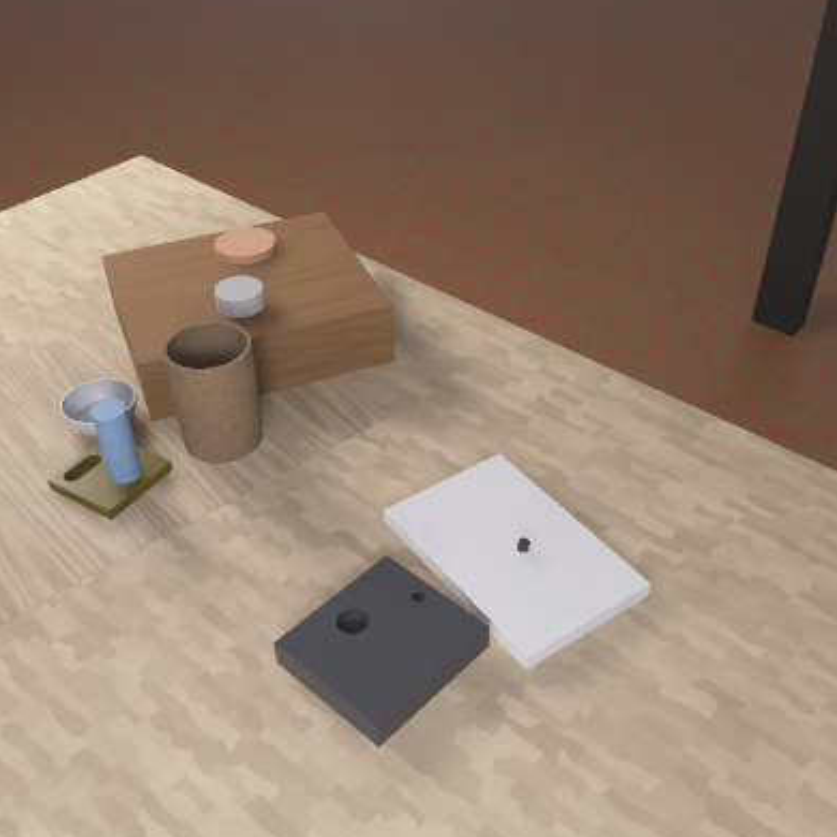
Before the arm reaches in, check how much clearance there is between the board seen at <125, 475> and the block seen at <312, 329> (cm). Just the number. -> 3.2
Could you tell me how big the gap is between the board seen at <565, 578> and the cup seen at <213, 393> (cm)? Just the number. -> 12.1
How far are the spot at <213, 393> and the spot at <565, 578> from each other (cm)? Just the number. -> 26.6
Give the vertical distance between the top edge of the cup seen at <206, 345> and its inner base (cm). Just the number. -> 7.9
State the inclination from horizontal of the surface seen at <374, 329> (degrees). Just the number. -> 90
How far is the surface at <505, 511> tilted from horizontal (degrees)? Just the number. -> 0
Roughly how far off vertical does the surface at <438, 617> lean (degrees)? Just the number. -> 90
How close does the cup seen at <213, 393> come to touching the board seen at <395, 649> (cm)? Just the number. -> 15.6
